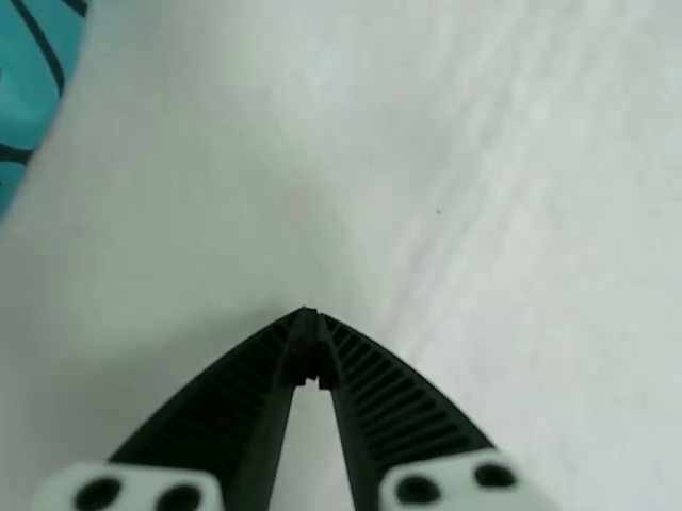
please estimate depth for the surface at (596, 216)
(in cm) Round it. Say it as you would aloud. -> Twelve centimetres
Is the surface at (167, 122) at less than 9 centimetres from the camera? -> No
In the actual world, the surface at (323, 326) is how far from the surface at (254, 312), in cm? Round it. Say it as you would aloud. -> Three centimetres
Please give distance of the surface at (164, 419) from the surface at (167, 122). (in cm) Round it. Say it as you would aloud. -> Eight centimetres
Is the distance from the camera to the surface at (323, 326) greater than the distance to the surface at (164, 419)? -> Yes
How far does the camera sit from the surface at (134, 112), in cm? Round it. Say it as you would aloud. -> Fourteen centimetres
Compute the depth of the surface at (312, 251) in camera coordinates. (in cm) Round it. Say it as you would aloud. -> Thirteen centimetres
